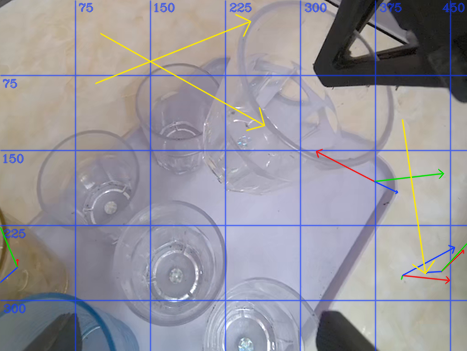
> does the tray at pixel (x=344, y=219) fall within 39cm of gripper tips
Yep
